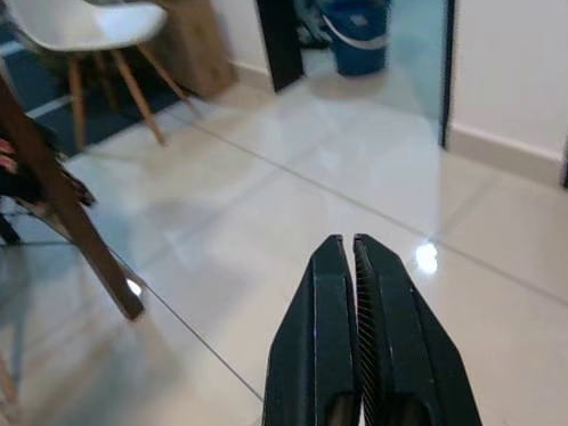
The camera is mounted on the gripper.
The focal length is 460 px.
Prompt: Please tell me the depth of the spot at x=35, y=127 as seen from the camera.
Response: 79.9 cm.

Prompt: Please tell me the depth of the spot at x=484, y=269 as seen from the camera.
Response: 92.8 cm.

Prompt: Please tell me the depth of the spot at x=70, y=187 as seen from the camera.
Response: 85.3 cm.

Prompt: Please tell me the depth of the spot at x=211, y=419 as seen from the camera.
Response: 83.8 cm.

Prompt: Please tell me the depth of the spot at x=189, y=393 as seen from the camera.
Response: 88.3 cm.

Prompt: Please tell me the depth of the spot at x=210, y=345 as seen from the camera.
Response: 94.7 cm.

